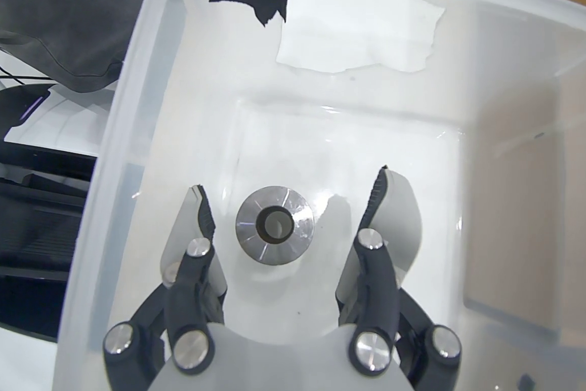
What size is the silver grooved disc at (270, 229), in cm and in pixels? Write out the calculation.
Actual span ≈ 3.7 cm
Edge pixels: (247, 253), (302, 198)
Apparent span = √((302 − 247)² + (253 − 198)²) = 78 px
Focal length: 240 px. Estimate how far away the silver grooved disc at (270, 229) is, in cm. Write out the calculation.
Distance from the camera = focal length × actual span / apparent span = 240 × 3.7 / 78 = 11.4 cm
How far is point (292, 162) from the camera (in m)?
0.173
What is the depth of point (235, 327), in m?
0.157
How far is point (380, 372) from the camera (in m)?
0.053
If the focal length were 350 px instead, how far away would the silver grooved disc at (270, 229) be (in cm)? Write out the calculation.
Distance from the camera = focal length × actual span / apparent span = 350 × 3.7 / 78 = 16.6 cm
